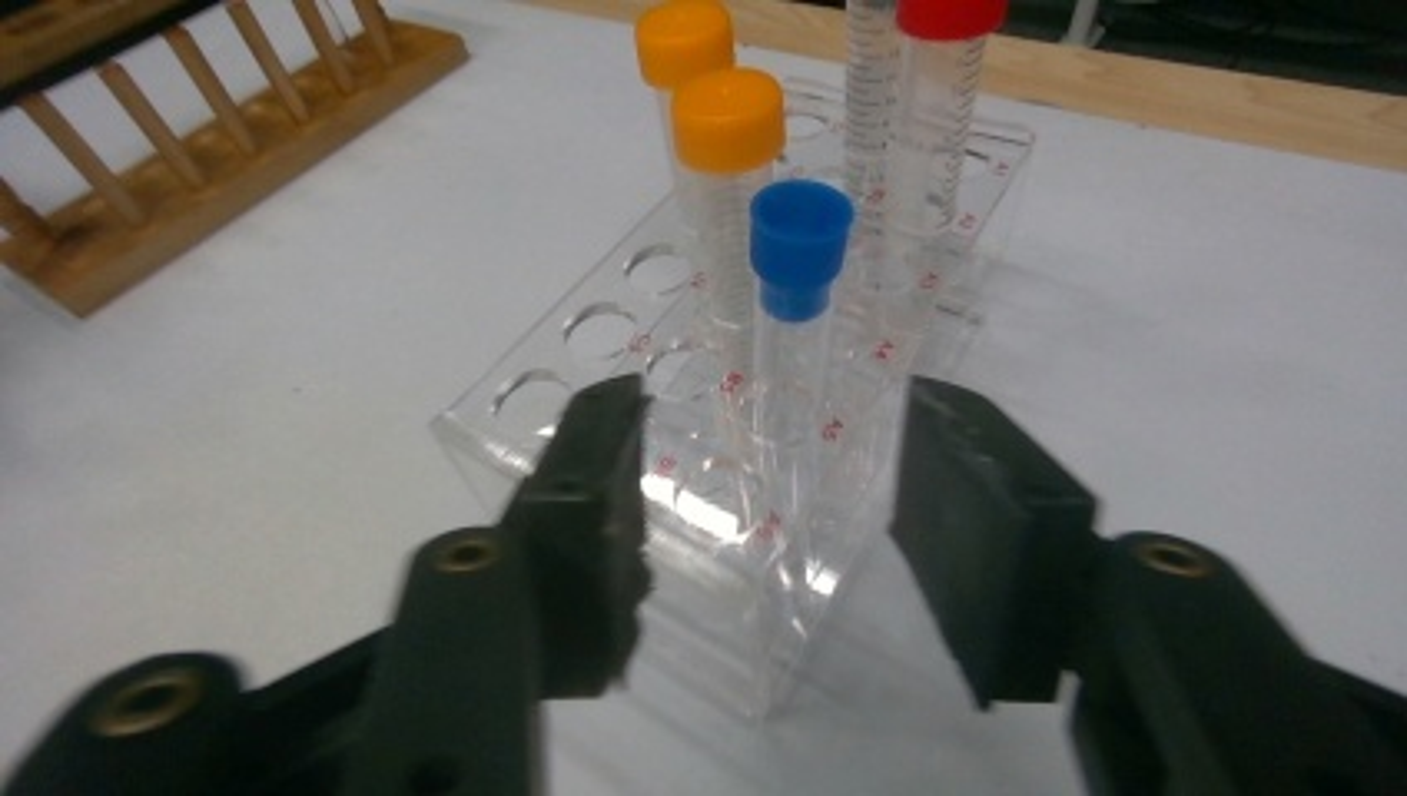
width (the blue cap): 1.4 centimetres
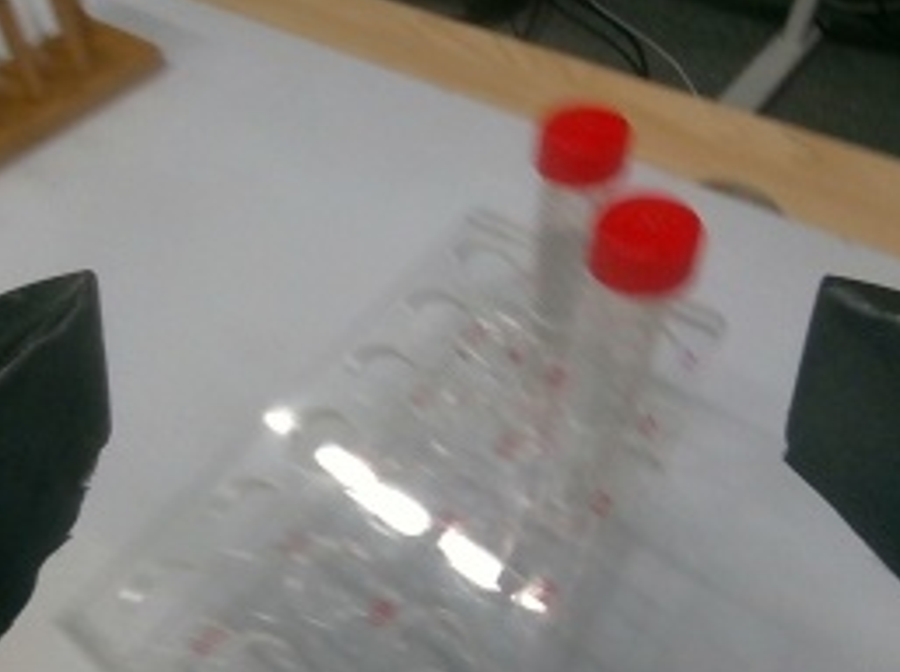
width (the red cap at 646,236): 1.8 centimetres
